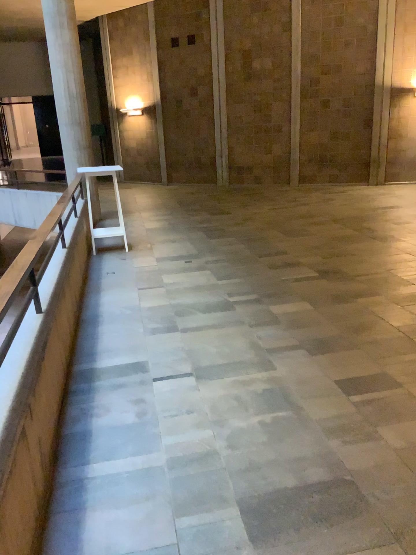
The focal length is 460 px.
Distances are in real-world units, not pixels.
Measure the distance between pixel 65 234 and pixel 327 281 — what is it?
286 centimetres

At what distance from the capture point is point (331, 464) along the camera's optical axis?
2406mm

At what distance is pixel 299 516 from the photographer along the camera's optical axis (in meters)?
2.10

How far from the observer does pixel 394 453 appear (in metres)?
2.45

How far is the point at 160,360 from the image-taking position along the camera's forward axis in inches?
140

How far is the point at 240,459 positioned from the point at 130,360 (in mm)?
1393

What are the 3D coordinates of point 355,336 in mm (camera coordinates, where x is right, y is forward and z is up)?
(1210, 3766, -527)

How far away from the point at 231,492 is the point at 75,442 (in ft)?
3.16

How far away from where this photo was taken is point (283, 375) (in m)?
3.25

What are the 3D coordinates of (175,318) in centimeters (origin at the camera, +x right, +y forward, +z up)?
(-29, 427, -44)

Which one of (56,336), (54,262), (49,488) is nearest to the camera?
(49,488)

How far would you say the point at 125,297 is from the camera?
4820 millimetres

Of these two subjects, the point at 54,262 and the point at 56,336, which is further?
the point at 54,262

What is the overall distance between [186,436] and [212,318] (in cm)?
164

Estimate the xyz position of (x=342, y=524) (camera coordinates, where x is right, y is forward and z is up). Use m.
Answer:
(0.60, 2.04, -1.12)

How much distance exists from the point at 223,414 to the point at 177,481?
0.61 metres

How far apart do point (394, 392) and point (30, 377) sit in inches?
87.7

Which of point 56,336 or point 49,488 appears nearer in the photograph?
point 49,488

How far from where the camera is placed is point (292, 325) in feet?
13.1

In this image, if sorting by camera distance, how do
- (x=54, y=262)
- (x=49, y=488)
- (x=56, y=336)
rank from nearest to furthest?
(x=49, y=488) → (x=56, y=336) → (x=54, y=262)

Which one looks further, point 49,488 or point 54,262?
point 54,262

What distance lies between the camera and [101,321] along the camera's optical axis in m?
4.30

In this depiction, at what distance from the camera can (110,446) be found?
2609 mm
